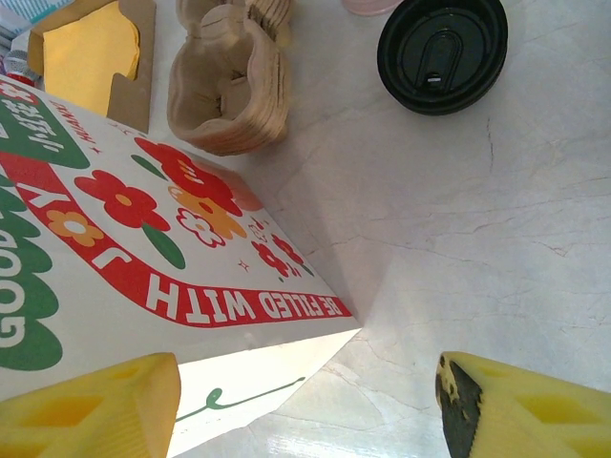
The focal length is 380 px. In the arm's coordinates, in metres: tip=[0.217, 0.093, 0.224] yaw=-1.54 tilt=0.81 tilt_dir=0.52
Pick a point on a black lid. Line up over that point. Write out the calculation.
Black lid: pixel (442, 48)
Where the gripper would land: (435, 336)
Offset right in the picture ≈ 0.029 m
Offset up in the picture ≈ 0.214 m
Picture right, in the arm's axes = (cos(yaw), sin(yaw)) = (cos(-1.54), sin(-1.54)) = (0.031, -1.000)
Picture up, in the arm's axes = (-sin(yaw), cos(yaw)) = (1.000, 0.031)
Move = offset right × picture right + offset up × picture up = 0.029 × (0.031, -1.000) + 0.214 × (1.000, 0.031) = (0.215, -0.022) m
Goal = tip + move = (0.217, 0.093) + (0.215, -0.022) = (0.432, 0.071) m
Distance to move = √(0.215² + (-0.022)²) = 0.216 m
Lined up to begin with (within 0.02 m)? 0.216 ≥ 0.02, so no
